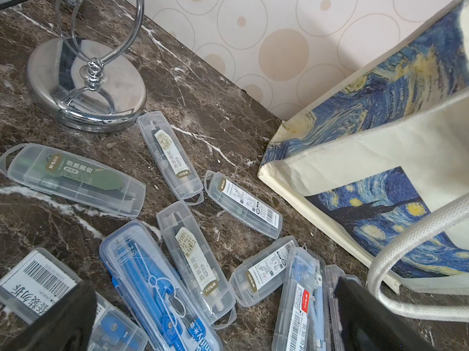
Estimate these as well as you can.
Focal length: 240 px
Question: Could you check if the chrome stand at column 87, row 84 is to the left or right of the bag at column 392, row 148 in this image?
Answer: left

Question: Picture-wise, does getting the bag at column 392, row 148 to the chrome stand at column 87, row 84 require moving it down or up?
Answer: up

